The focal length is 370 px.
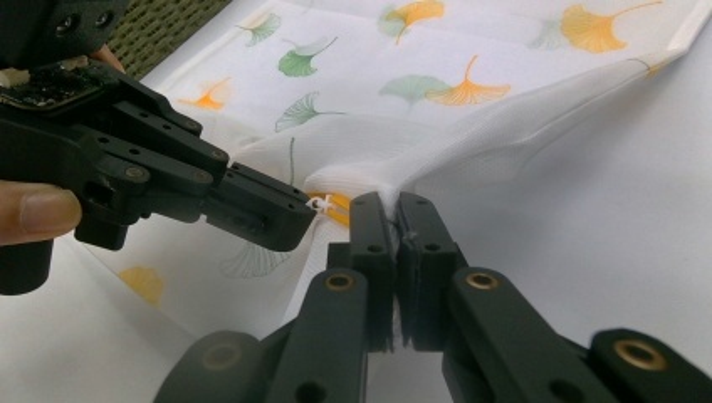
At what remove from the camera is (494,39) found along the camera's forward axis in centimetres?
27.7

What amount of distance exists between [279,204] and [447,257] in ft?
0.274

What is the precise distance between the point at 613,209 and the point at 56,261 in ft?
1.212

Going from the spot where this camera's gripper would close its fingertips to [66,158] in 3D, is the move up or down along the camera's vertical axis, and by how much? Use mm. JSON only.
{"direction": "up", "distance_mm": 20}

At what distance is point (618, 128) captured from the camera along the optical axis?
0.656 ft

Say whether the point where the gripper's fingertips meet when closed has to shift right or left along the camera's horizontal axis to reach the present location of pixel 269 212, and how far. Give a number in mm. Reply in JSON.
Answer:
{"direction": "left", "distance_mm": 43}

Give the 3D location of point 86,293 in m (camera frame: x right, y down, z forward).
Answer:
(-0.184, 0.063, 0.247)

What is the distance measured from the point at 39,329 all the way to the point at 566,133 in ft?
1.165

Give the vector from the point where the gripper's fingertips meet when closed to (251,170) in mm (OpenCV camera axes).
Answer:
(-56, -20, 51)

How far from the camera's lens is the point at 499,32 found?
280 millimetres

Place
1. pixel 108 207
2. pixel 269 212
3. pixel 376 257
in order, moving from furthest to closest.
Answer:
pixel 269 212 > pixel 108 207 > pixel 376 257

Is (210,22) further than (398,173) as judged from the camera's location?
Yes

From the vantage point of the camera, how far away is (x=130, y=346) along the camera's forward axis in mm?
212

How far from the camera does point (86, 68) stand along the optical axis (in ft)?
0.476

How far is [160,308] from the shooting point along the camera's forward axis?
22.1 cm

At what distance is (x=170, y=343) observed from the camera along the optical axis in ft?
0.671

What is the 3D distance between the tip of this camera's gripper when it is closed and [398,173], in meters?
0.029

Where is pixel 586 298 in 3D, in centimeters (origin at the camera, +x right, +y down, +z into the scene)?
(10.0, 4.2, 15.6)

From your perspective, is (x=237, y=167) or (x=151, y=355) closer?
(x=237, y=167)

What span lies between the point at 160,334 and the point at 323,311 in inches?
7.55

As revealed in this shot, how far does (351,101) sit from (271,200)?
0.161 m

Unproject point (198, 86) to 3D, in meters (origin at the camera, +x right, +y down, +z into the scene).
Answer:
(-0.160, -0.117, 0.370)

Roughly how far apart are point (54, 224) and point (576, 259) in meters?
0.207

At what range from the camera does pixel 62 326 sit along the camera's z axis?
236 millimetres

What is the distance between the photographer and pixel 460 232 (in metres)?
0.191

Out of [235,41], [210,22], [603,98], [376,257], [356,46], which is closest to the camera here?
[376,257]
